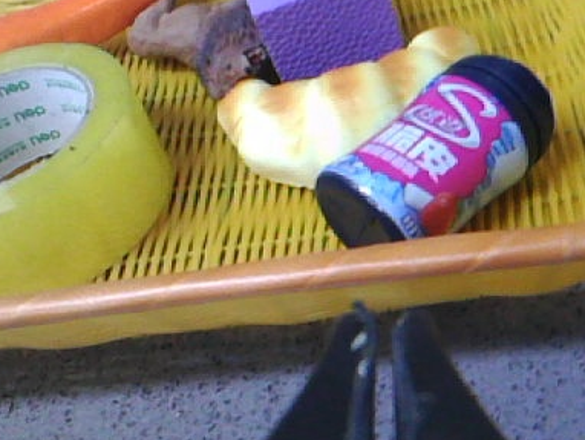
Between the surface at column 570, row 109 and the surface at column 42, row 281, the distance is 218 mm.
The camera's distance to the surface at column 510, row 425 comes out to 233 mm.
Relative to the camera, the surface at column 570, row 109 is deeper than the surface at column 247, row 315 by 51 mm.
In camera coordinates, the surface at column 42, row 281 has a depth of 301 mm.
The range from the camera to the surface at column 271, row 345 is 277 mm.
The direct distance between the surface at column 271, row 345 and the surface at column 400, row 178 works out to 83 mm.
